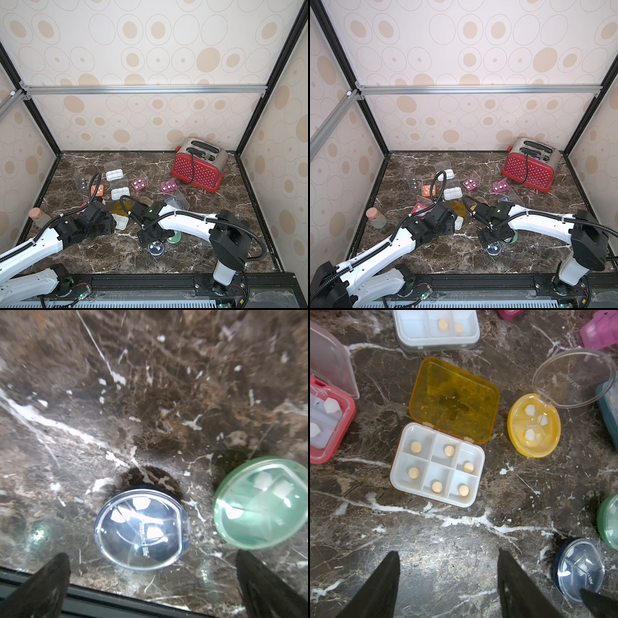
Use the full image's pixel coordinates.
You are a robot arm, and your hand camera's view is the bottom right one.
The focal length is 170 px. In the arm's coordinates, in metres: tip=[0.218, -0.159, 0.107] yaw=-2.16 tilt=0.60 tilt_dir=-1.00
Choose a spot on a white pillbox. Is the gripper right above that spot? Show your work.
White pillbox: pixel (437, 464)
Where the gripper would land: (423, 520)
Gap right in the picture ≈ 0.014 m
Gap up in the picture ≈ 0.057 m
Picture right, in the arm's axes = (cos(yaw), sin(yaw)) = (cos(-2.16), sin(-2.16)) = (-0.556, -0.831)
Picture up, in the arm's axes = (-sin(yaw), cos(yaw)) = (0.831, -0.556)
Move = gap right × picture right + gap up × picture up = 0.014 × (-0.556, -0.831) + 0.057 × (0.831, -0.556) = (0.040, -0.043) m
Target = tip + move = (0.218, -0.159) + (0.040, -0.043) = (0.258, -0.202) m
Distance to move = √(0.040² + (-0.043)²) = 0.059 m
Lined up (within 0.02 m)? 0.059 ≥ 0.02, so no
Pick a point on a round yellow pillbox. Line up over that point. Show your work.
Round yellow pillbox: pixel (533, 424)
Where the gripper would land: (423, 520)
Gap right in the picture ≈ 0.143 m
Gap up in the picture ≈ 0.109 m
Picture right, in the arm's axes = (cos(yaw), sin(yaw)) = (cos(-2.16), sin(-2.16)) = (-0.556, -0.831)
Picture up, in the arm's axes = (-sin(yaw), cos(yaw)) = (0.831, -0.556)
Move = gap right × picture right + gap up × picture up = 0.143 × (-0.556, -0.831) + 0.109 × (0.831, -0.556) = (0.011, -0.179) m
Target = tip + move = (0.218, -0.159) + (0.011, -0.179) = (0.229, -0.338) m
Distance to move = √(0.011² + (-0.179)²) = 0.179 m
Lined up to begin with (within 0.02 m)? 0.179 ≥ 0.02, so no
